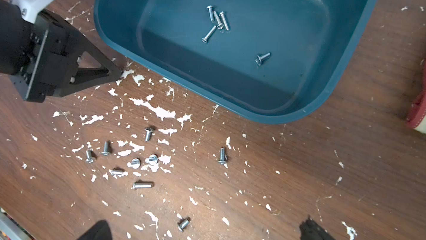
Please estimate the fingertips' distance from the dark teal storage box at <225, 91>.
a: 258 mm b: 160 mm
b
